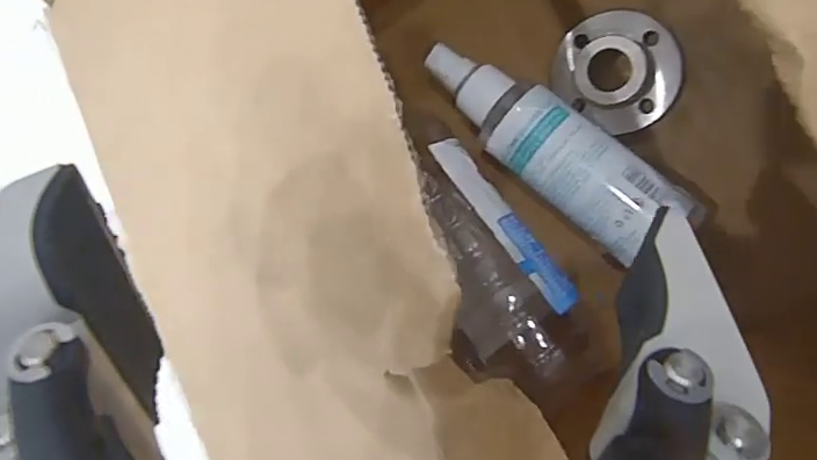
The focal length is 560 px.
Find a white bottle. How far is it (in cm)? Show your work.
Pixel: (611, 194)
Opposite edges: (528, 184), (579, 115)
Span in pixels = sqrt((579 - 528)^2 + (184 - 115)^2) = 86 px
Real span: about 3.7 cm
Depth = focal length * real span / span in pixels = 560 * 3.7 / 86 = 24.1 cm
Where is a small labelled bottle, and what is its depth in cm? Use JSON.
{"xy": [523, 326], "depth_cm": 23.5}
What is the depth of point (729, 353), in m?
0.088
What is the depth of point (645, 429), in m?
0.073
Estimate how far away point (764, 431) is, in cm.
8.0
